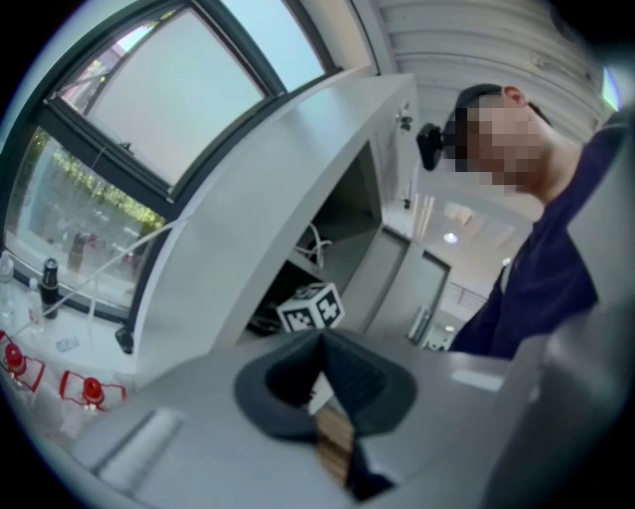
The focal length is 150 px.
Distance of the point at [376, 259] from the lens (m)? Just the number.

0.387

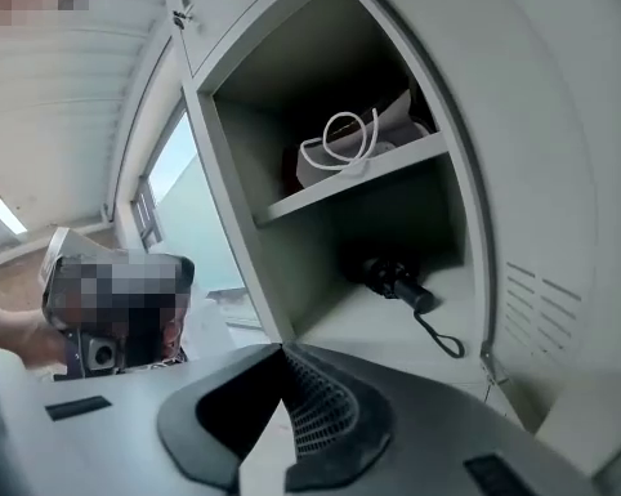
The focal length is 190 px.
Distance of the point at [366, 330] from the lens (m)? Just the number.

0.266

